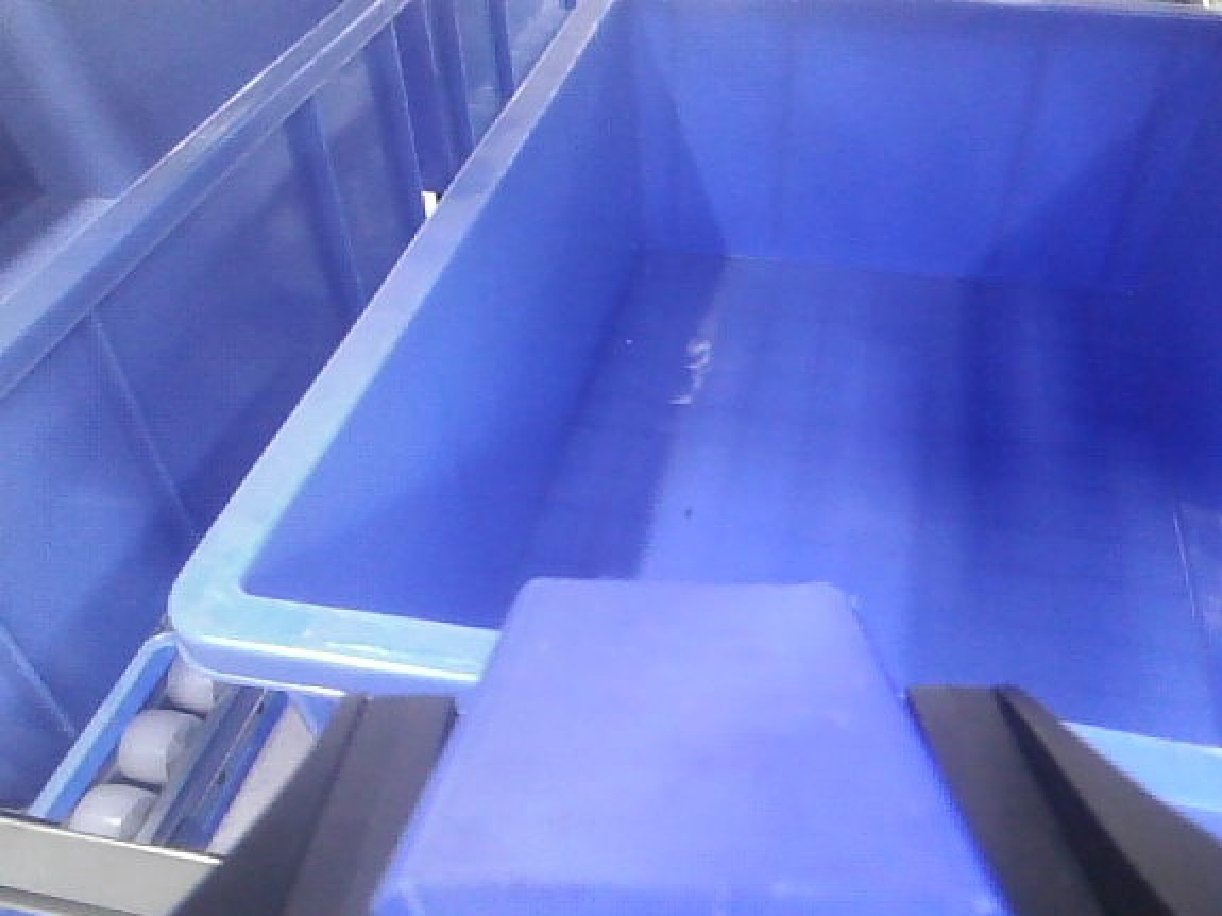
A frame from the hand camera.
Q1. Work out how far the white rollers is from the blue bin.
1: 0.227 metres
2: 0.394 metres
A1. 1

Q2. I'd like to know which is nearer the camera: the white rollers or the blue bin.
1: the white rollers
2: the blue bin
A2. 2

Q3. Width of the white rollers please.
1: 0.055 metres
2: 0.026 metres
3: 0.038 metres
A3. 2

